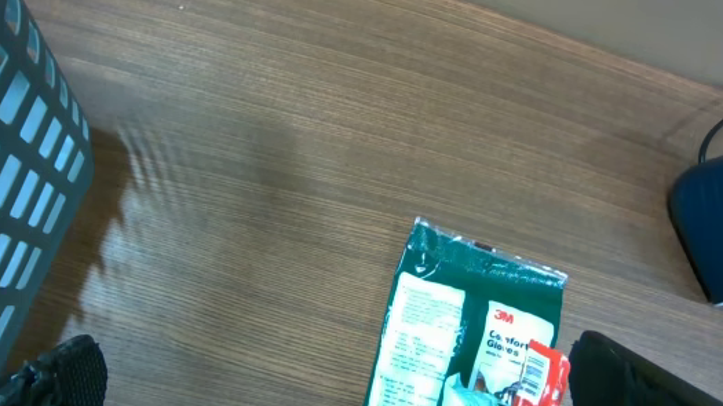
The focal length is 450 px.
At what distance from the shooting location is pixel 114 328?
30.7 cm

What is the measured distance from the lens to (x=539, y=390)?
0.34m

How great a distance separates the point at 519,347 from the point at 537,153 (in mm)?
174

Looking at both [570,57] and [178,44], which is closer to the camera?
[178,44]

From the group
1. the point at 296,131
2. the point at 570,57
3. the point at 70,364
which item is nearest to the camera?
the point at 70,364

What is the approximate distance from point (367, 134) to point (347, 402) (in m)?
0.21

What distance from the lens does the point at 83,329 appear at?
30.3 cm

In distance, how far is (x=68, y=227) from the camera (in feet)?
1.05

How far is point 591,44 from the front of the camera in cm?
46.2

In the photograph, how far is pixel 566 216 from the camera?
400 millimetres

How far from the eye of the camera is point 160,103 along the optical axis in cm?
36.0

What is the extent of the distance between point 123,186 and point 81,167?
0.04m

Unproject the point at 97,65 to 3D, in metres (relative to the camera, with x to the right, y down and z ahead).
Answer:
(-0.221, -0.115, 0.360)

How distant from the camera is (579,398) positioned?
0.09m

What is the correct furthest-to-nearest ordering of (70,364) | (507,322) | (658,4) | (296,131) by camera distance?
(658,4) → (296,131) → (507,322) → (70,364)

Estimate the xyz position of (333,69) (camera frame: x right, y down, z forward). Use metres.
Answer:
(-0.025, -0.120, 0.400)

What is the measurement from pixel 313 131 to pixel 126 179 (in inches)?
6.07

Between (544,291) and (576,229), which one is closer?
(544,291)

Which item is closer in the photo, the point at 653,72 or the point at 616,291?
the point at 616,291

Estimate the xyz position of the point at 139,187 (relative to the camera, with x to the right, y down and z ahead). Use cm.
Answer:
(-17.2, -1.2, 33.8)

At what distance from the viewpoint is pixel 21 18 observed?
203 millimetres

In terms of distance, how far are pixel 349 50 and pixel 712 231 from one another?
1.126 ft
